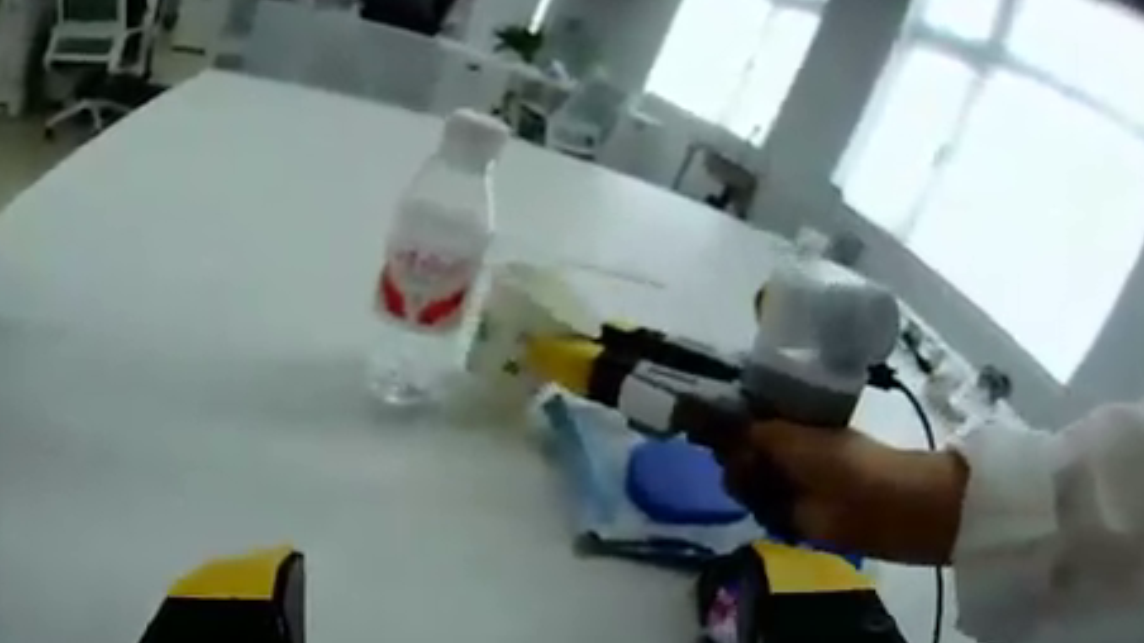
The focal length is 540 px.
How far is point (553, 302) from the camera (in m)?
0.331
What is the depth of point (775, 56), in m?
2.973
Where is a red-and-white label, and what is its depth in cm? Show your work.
Location: (426, 287)
Endpoints: (378, 285), (468, 295)
Apparent size = sqrt((468 - 378)^2 + (295 - 285)^2) = 91 px
Actual size: about 4.9 cm
Depth = focal length * actual size / apparent size = 540 * 4.9 / 91 = 29.1 cm
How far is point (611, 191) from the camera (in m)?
1.032
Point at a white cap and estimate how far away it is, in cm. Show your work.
Location: (477, 135)
Endpoints: (443, 126), (498, 153)
Apparent size = sqrt((498 - 443)^2 + (153 - 126)^2) = 61 px
Actual size: about 3.1 cm
Depth = focal length * actual size / apparent size = 540 * 3.1 / 61 = 27.4 cm
